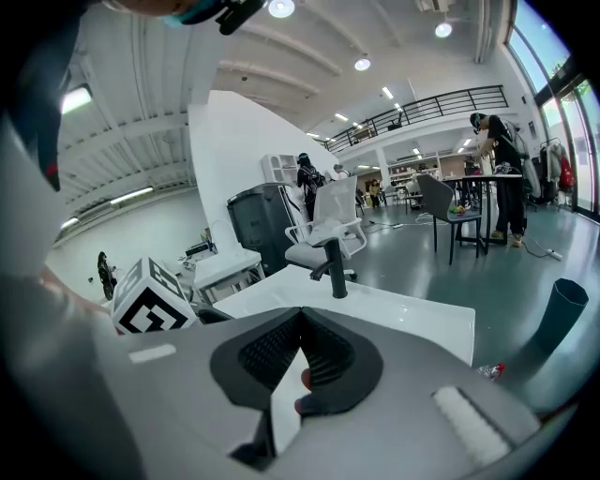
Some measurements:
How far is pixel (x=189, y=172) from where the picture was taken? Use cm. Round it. 273 centimetres
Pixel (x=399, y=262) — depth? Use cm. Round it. 128 centimetres
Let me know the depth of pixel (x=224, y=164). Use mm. 2061 millimetres
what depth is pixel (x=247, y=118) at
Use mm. 2277 millimetres
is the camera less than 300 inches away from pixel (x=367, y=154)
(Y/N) Y
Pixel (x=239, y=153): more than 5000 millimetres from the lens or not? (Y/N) N
